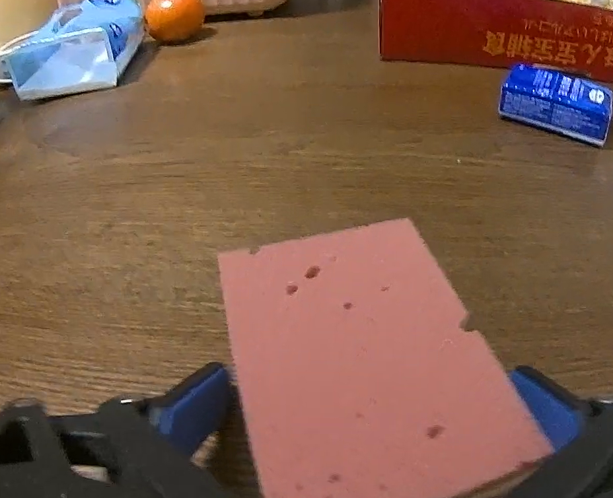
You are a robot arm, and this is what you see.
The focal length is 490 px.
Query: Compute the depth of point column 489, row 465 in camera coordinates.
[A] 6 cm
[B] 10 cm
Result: B
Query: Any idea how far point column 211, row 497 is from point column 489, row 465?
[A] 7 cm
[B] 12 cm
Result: A
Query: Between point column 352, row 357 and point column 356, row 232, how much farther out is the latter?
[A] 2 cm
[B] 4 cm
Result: B
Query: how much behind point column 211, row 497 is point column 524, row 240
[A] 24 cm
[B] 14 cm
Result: B
